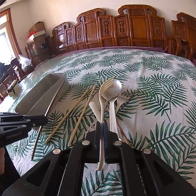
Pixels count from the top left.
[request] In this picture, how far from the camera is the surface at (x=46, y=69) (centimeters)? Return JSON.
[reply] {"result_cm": 63}
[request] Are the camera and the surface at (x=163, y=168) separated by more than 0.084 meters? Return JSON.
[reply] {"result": false}
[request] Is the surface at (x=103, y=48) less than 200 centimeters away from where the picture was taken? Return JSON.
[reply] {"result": true}
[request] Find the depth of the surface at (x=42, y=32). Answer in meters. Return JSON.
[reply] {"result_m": 1.38}
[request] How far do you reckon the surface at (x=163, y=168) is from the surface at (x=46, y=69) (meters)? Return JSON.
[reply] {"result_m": 0.79}
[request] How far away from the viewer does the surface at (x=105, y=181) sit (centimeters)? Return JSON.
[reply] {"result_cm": 10}
